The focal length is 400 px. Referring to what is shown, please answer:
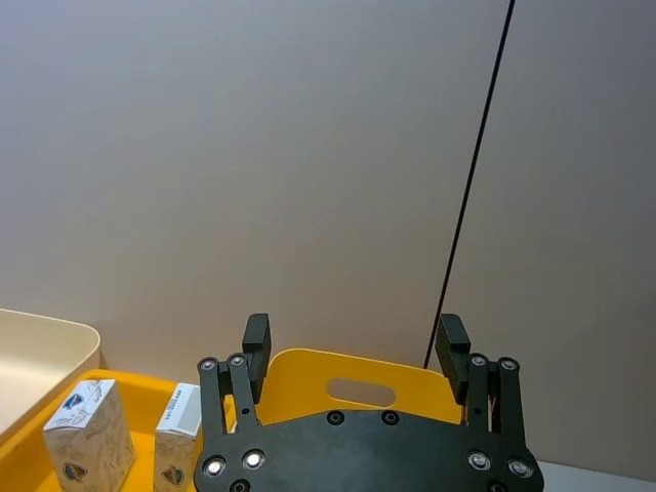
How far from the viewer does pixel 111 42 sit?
392 millimetres

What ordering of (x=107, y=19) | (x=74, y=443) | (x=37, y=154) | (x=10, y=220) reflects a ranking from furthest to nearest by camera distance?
(x=10, y=220) > (x=37, y=154) > (x=107, y=19) > (x=74, y=443)

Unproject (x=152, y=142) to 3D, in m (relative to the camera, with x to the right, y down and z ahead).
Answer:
(-0.186, -0.108, 0.421)

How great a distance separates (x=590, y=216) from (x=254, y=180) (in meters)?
0.338

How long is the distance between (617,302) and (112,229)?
55.8cm

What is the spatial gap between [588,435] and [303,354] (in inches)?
14.05

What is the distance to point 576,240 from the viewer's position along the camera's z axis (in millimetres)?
400

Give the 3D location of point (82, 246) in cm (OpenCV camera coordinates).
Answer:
(-29.2, 0.1, 47.2)

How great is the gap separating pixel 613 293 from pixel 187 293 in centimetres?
46.8

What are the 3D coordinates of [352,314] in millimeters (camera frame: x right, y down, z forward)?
(25, 77, 459)

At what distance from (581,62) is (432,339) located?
307mm

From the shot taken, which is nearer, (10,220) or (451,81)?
(451,81)

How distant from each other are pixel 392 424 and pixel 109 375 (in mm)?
423

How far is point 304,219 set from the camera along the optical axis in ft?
1.407

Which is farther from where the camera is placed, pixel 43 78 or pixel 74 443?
pixel 43 78

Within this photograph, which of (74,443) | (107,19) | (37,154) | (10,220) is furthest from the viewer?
(10,220)

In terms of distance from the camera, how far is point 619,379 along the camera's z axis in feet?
1.470

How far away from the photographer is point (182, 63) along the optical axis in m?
0.390

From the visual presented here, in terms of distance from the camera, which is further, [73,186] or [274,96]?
[73,186]

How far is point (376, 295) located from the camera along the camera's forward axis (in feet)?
1.469

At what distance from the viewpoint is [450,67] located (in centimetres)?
36.3

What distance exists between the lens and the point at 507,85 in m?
0.361

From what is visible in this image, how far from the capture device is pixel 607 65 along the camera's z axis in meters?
0.345
